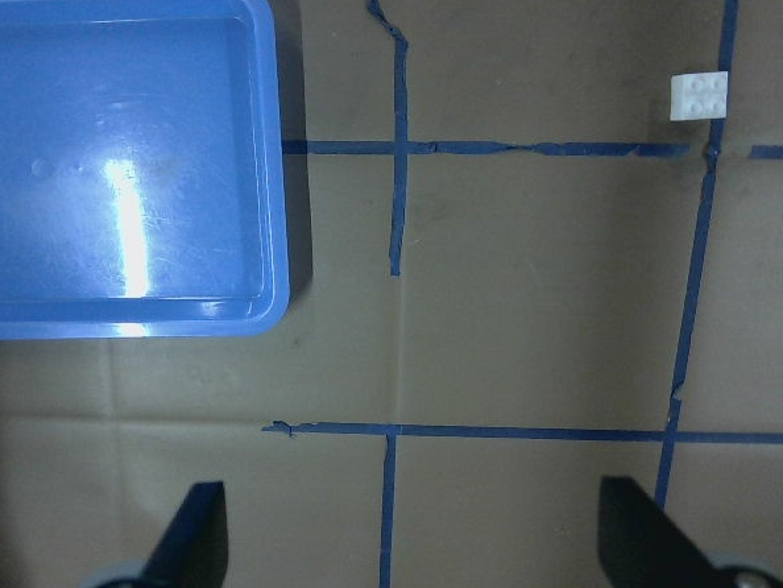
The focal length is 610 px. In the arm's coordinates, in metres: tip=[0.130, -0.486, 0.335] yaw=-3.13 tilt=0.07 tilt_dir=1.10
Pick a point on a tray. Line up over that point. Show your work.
Tray: at (114, 198)
Spot straight below the gripper: (393, 269)
Offset right in the image ≈ -0.222 m
Offset up in the image ≈ 0.062 m
Image right, in the arm's axes = (cos(yaw), sin(yaw)) = (cos(-3.13), sin(-3.13)) = (-1.000, -0.012)
Image up, in the arm's axes = (-sin(yaw), cos(yaw)) = (0.012, -1.000)
Move = offset right × image right + offset up × image up = -0.222 × (-1.000, -0.012) + 0.062 × (0.012, -1.000) = (0.223, -0.059) m
Goal = tip + move = (0.130, -0.486) + (0.223, -0.059) = (0.353, -0.545) m
Length of the move = √(0.223² + (-0.059)²) = 0.231 m
Lined up before moving (within 0.02 m)? 0.231 ≥ 0.02, so no
